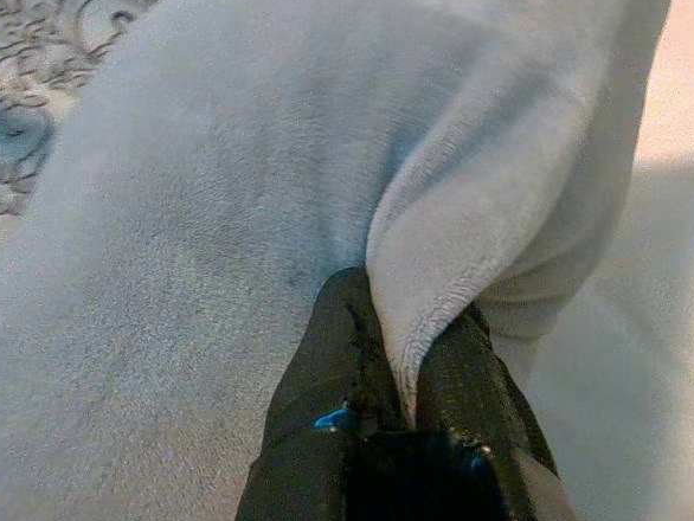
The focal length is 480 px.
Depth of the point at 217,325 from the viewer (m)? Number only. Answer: 0.09
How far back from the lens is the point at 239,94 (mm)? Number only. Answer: 103
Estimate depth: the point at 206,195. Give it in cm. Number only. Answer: 10
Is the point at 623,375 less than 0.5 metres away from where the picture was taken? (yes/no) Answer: Yes
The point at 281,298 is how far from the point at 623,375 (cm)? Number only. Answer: 25
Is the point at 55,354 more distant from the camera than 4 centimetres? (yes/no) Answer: Yes
